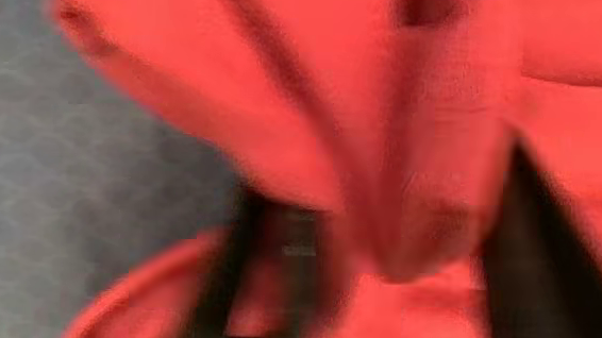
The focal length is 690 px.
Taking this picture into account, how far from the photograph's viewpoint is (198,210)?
6.17 inches

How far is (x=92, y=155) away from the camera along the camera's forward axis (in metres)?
0.152

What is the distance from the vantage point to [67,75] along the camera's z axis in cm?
14.6

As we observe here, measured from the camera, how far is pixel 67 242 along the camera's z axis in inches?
6.24

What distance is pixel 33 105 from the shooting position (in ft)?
0.484

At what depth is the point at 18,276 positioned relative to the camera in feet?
0.527

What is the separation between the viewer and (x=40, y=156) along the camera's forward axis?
151mm

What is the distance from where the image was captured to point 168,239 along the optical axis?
0.159 m

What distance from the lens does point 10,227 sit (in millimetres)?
156
